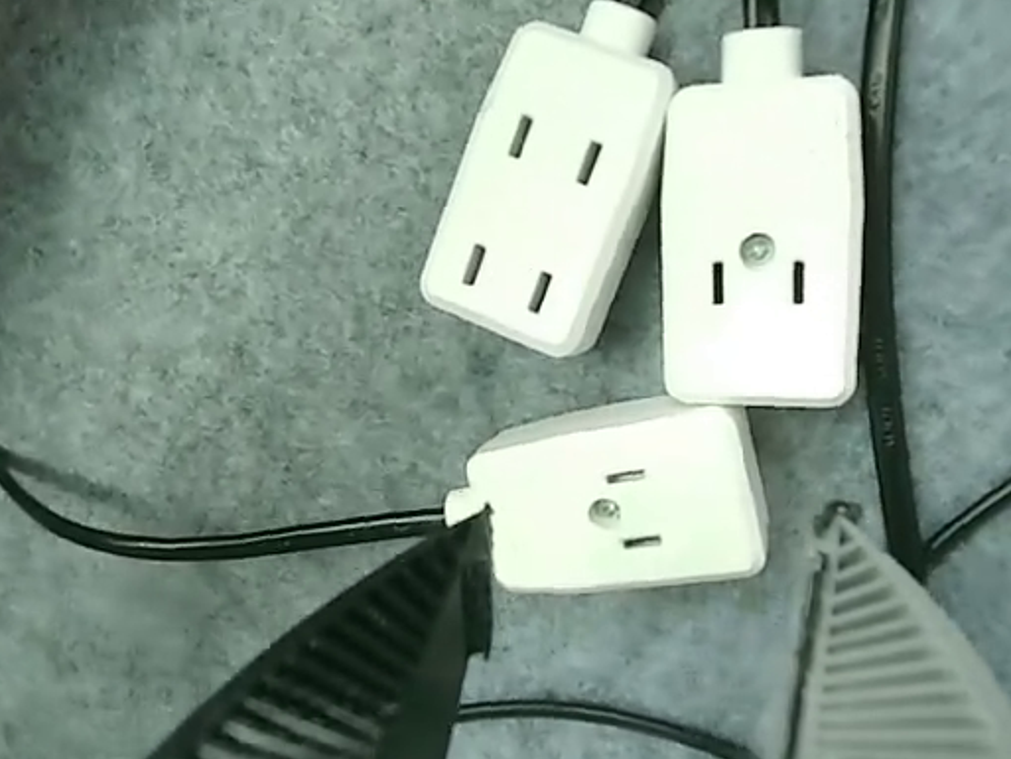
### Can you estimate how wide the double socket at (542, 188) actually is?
0.030 m

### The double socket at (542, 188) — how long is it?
0.054 m

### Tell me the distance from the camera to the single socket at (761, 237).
0.135 m

